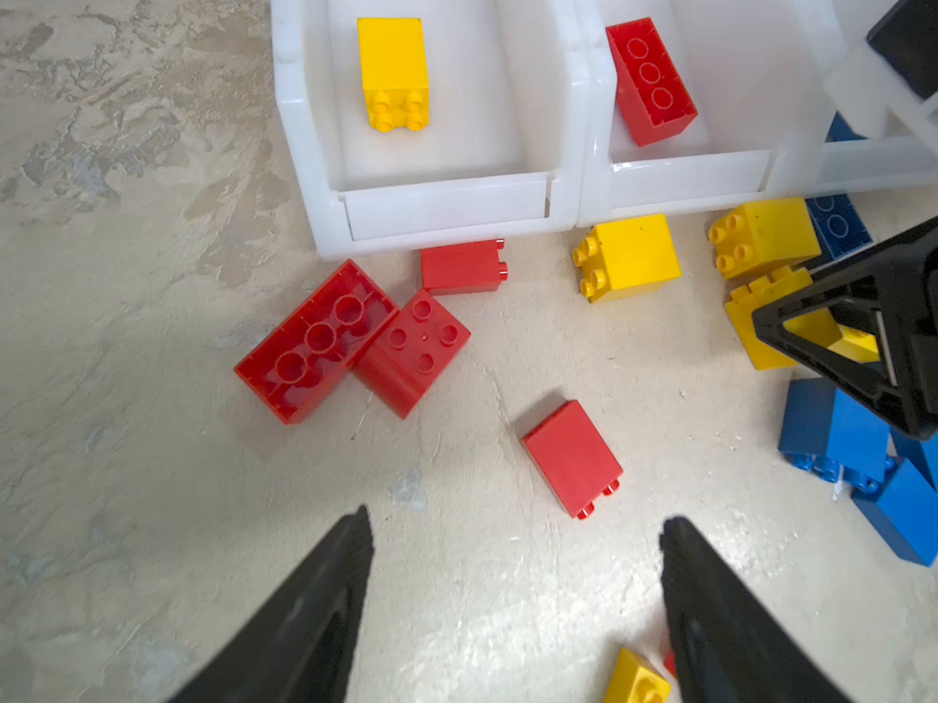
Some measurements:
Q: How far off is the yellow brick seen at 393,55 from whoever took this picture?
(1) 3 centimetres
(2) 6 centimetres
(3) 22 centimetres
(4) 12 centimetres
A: 3
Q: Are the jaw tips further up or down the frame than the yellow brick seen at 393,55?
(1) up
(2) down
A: 2
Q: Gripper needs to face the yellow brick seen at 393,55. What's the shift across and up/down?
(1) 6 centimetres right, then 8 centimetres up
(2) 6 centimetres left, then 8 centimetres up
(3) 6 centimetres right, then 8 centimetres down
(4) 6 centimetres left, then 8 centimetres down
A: 2
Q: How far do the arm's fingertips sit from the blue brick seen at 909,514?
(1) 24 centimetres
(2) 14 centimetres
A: 1
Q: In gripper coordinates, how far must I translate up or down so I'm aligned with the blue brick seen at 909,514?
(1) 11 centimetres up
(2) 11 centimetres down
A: 2
